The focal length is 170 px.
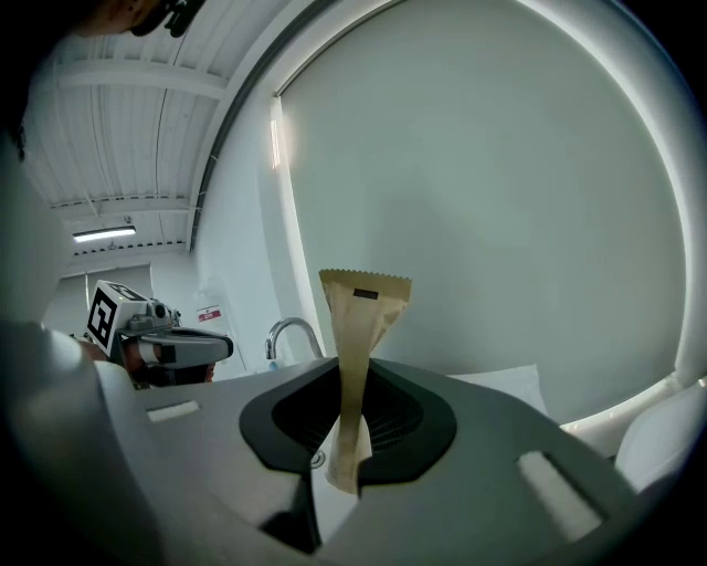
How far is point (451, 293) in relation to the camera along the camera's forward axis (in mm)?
442

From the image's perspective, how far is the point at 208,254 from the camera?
163.5 centimetres

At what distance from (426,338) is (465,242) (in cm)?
31.5

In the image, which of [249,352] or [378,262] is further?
[249,352]

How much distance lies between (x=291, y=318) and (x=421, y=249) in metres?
0.419

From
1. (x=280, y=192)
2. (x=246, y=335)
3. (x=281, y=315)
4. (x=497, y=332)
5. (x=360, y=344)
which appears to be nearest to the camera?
(x=360, y=344)

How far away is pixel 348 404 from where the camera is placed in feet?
0.304

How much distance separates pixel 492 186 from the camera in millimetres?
344

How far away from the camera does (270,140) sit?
762 millimetres

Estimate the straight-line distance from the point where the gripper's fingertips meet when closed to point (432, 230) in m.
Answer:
0.461

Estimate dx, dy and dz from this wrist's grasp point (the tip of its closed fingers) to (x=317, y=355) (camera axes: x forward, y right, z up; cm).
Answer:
(34.2, -9.6, -17.6)

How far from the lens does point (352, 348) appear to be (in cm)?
9.5

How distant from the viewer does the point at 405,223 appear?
49.7cm

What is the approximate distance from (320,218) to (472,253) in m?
0.581

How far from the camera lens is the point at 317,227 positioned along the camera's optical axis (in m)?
0.707

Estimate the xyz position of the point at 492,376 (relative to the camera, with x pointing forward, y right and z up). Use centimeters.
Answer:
(27.3, 30.8, -22.4)

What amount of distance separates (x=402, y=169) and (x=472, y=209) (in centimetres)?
25.1

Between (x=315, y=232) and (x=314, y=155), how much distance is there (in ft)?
1.258

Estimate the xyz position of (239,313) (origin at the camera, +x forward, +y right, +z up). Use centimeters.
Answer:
(103.2, -80.6, -26.6)

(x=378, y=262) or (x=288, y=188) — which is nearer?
(x=378, y=262)

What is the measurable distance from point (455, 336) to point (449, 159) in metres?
0.529

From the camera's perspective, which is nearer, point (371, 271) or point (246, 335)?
point (371, 271)

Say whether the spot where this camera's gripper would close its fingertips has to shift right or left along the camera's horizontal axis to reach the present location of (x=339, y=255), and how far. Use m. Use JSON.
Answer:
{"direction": "left", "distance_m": 0.047}

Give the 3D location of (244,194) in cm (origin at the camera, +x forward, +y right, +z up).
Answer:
(79.3, -61.5, 46.3)

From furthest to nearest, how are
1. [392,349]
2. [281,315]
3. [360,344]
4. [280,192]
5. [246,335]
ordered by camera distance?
[246,335] > [280,192] > [281,315] > [392,349] > [360,344]

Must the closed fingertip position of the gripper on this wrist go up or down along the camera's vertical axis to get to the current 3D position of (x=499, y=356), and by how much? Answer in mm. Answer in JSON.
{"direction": "down", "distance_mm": 183}

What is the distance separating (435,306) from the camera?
0.470 metres
